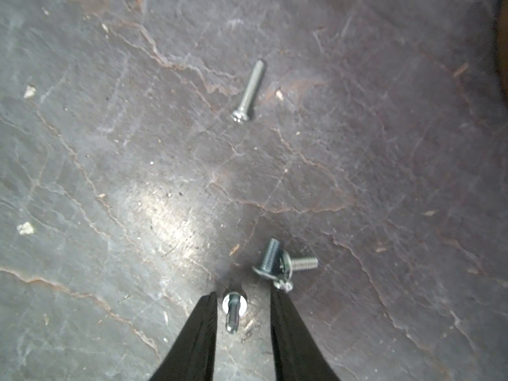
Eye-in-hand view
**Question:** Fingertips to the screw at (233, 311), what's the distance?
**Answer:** 0.008 m

